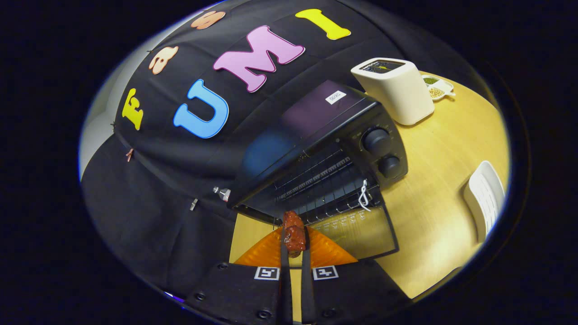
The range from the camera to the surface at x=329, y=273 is 6.1 cm.
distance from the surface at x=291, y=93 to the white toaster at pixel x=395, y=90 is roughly 50.1 cm
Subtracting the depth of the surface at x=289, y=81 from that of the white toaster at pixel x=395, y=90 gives -34.9 cm.
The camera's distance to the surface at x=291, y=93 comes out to 60.1 cm.
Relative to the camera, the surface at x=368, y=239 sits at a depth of 22.7 cm.
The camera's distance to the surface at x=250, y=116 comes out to 67.2 cm.
